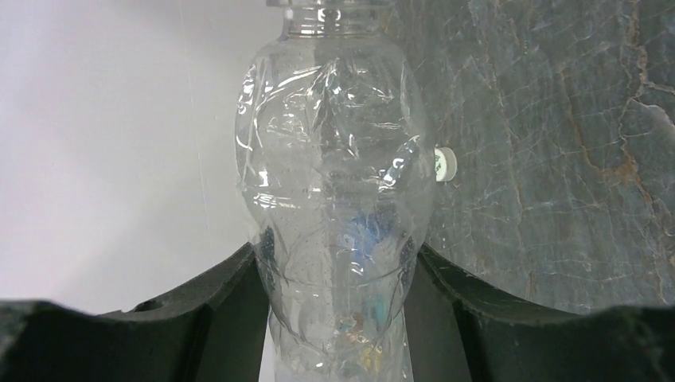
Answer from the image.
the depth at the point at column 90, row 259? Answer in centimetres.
62.2 centimetres

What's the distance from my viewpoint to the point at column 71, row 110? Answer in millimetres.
583 millimetres

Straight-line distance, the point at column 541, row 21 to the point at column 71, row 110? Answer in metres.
0.697 metres

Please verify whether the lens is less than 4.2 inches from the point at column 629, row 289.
no

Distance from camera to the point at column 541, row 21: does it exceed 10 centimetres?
yes

